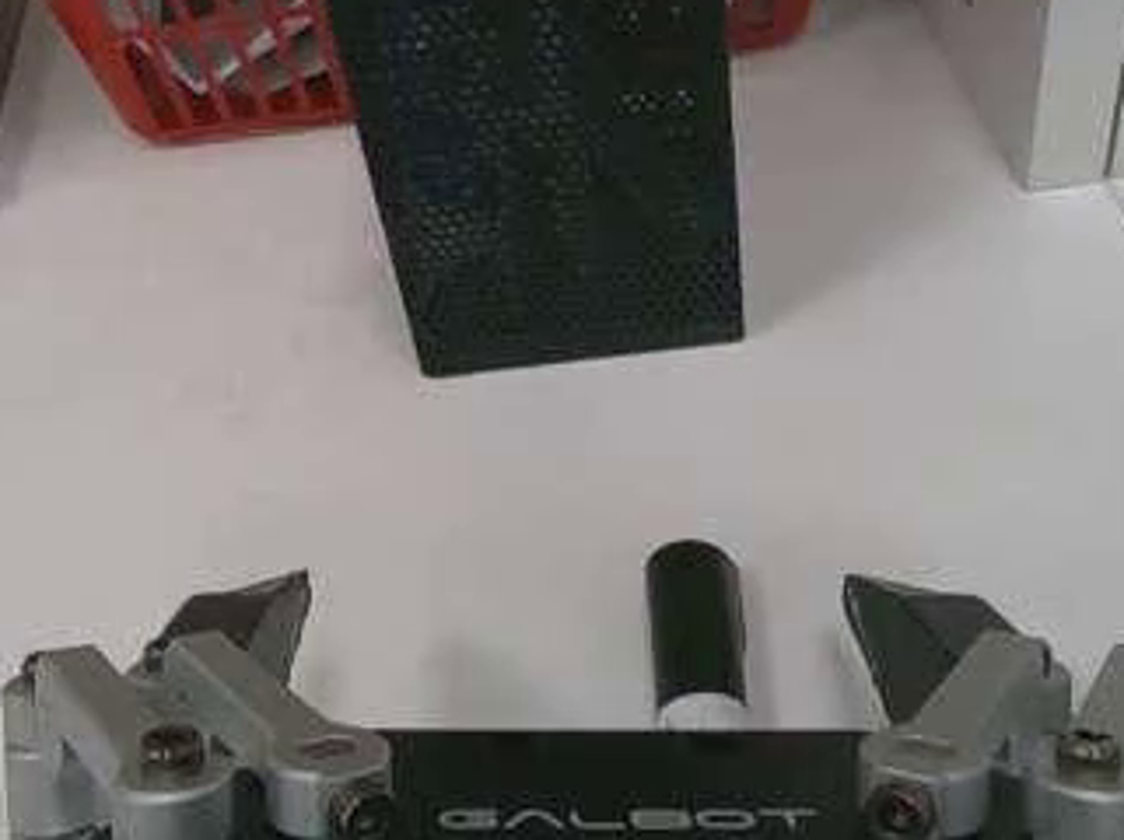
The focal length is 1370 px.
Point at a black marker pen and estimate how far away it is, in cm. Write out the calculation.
Position in the image: (695, 635)
Edge pixels: (649, 639), (743, 633)
Apparent size = √((743 - 649)² + (639 - 633)²) = 94 px
Actual size ≈ 1.6 cm
Depth = focal length · actual size / apparent size = 1370 · 1.6 / 94 = 23.3 cm
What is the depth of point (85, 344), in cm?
32.7
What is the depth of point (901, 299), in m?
0.300
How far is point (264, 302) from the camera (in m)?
0.329
